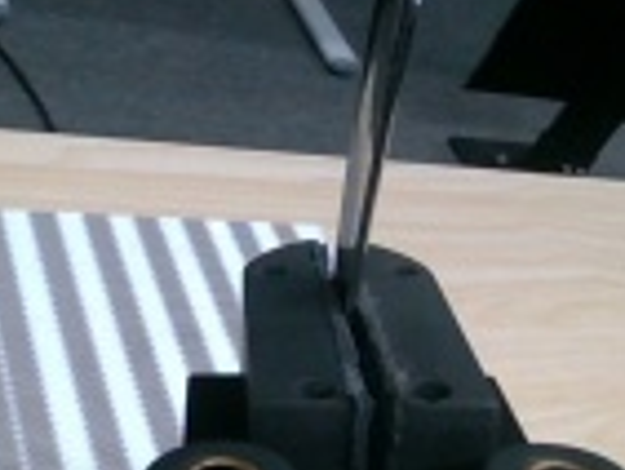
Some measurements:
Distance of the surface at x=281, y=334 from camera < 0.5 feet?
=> Yes
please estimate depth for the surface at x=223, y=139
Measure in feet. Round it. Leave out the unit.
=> 6
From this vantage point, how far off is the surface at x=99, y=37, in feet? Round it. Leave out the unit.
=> 6
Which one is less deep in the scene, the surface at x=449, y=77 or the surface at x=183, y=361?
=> surface at x=183, y=361
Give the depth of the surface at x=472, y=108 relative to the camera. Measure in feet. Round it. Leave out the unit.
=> 7
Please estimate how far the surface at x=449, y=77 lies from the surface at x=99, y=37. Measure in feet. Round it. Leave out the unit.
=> 3
